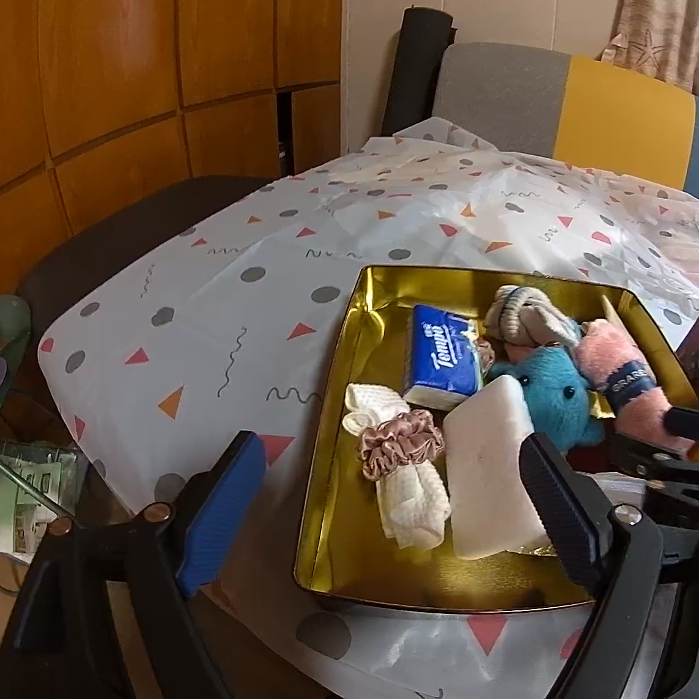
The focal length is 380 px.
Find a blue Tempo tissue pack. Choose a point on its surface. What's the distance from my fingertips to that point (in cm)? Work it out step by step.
Where the fingertips would meet: pixel (389, 429), depth ≈ 13.1 cm
Blue Tempo tissue pack: pixel (443, 356), depth ≈ 25.3 cm
Forward = object depth − fingertip depth = 25.3 − 13.1 = 12.2 cm
Right of the fingertips ≈ 3.6 cm
Down from the fingertips ≈ -1.7 cm
Distance = √(forward² + right² + down²) = √(12.2² + 3.6² + (-1.7)²) = 12.8 cm
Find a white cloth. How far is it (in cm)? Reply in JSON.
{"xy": [413, 507], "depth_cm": 19.4}
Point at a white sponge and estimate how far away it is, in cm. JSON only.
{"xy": [486, 479], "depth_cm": 18.4}
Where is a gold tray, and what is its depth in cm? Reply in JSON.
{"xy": [357, 515], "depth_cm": 21.1}
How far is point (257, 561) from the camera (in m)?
0.18
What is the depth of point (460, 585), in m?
0.18
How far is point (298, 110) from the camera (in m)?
1.12
